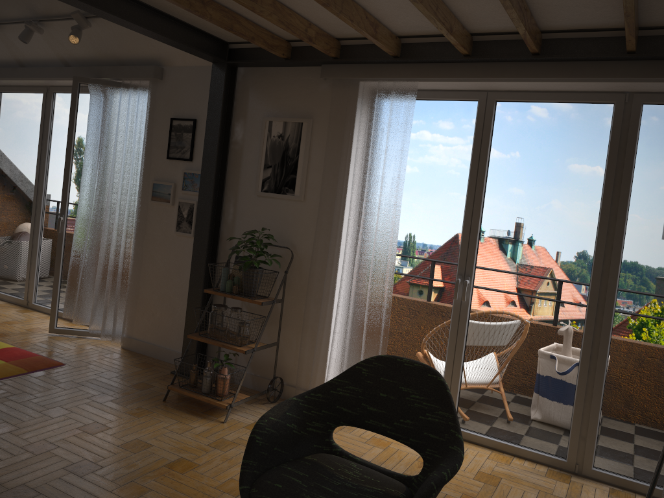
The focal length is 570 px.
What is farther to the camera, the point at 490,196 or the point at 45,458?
the point at 490,196

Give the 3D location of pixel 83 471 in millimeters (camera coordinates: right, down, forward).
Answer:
(-1203, 1196, 2786)

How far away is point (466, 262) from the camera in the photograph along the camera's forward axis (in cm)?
373

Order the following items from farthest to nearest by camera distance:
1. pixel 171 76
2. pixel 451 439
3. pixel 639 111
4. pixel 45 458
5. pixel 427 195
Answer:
pixel 171 76
pixel 427 195
pixel 639 111
pixel 45 458
pixel 451 439

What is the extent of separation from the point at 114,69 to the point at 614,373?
14.3ft

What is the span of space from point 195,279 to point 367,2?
7.72ft

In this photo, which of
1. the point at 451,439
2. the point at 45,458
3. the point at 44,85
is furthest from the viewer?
the point at 44,85

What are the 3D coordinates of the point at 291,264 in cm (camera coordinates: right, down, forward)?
(-29, 28, 409)

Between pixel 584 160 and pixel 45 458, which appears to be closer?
pixel 45 458

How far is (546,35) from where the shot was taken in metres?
3.18

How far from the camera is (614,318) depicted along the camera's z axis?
3318 mm

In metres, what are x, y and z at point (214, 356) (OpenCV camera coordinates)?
(-0.90, 1.01, 4.40)

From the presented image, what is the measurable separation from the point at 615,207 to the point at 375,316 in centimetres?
158

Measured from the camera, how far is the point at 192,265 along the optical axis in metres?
4.30

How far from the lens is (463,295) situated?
366cm

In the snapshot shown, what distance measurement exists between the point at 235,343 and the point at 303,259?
0.74 meters

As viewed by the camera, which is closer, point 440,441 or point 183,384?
point 440,441

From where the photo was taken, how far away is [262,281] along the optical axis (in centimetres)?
421

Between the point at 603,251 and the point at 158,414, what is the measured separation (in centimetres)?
285

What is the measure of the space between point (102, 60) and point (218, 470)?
3.65 meters

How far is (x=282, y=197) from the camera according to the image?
4.11 meters

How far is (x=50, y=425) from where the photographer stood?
324 cm

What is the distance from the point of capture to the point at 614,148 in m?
3.32
